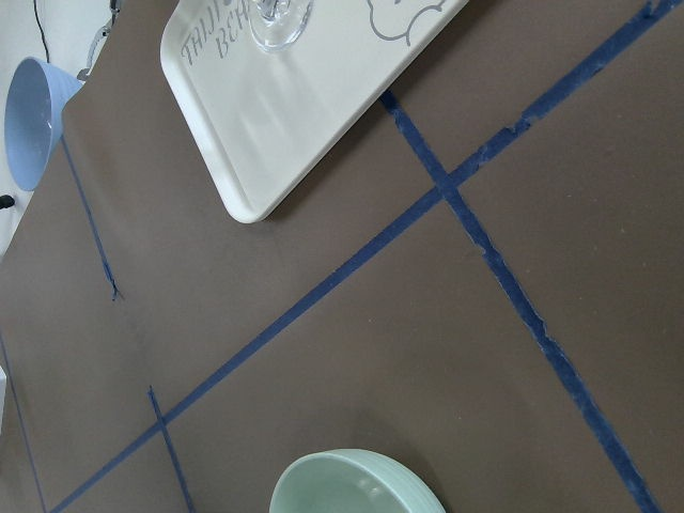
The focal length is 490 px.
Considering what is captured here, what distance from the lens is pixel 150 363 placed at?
53.1cm

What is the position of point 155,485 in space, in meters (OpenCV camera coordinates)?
(-0.204, 0.250, 0.535)

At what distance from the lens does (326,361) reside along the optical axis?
36.9cm

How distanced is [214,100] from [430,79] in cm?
21.7

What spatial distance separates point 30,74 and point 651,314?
860 mm

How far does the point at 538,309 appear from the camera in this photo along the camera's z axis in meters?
0.270

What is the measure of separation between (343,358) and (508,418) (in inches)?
4.82

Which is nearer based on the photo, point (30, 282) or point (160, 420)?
point (160, 420)

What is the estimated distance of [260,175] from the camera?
15.90 inches

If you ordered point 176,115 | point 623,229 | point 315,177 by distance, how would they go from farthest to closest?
point 176,115, point 315,177, point 623,229

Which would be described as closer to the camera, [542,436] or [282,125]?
[542,436]

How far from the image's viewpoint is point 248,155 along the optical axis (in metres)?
0.413

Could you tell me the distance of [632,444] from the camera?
24.4 cm

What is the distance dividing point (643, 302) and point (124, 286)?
50.7 cm

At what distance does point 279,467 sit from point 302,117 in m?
0.282

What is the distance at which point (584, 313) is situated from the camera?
0.255m

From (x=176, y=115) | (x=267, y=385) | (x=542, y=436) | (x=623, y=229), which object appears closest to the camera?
(x=623, y=229)

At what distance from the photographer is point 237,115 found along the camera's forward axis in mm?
419

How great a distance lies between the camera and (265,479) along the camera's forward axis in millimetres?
419

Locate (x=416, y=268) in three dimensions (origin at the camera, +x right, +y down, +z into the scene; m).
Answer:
(0.047, 0.009, 0.317)

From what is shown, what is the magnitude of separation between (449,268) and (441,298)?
0.064 ft

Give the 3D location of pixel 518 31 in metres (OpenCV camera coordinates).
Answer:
(0.096, -0.122, 0.270)

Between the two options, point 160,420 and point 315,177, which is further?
point 160,420
